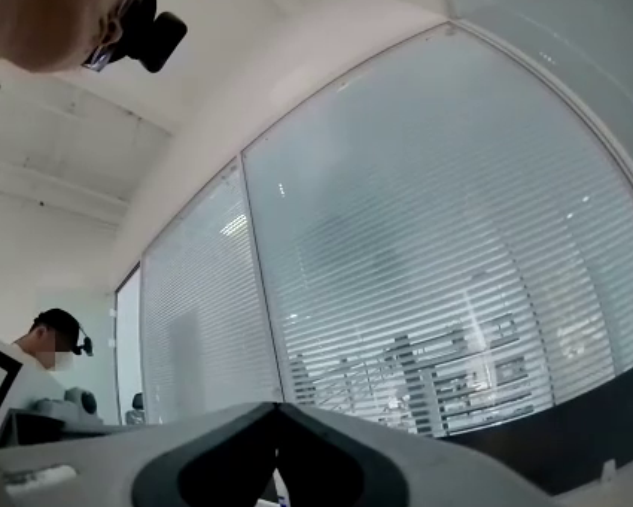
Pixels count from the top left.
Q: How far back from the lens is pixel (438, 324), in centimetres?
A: 50.1 cm, roughly.
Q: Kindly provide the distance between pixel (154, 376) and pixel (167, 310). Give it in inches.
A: Around 16.9 in.
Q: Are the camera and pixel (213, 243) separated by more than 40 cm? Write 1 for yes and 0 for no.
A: 1
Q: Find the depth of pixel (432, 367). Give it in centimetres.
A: Estimated at 47.4 cm.
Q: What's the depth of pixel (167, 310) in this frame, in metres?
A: Maybe 1.066 m.
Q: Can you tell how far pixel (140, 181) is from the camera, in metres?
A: About 2.009 m.
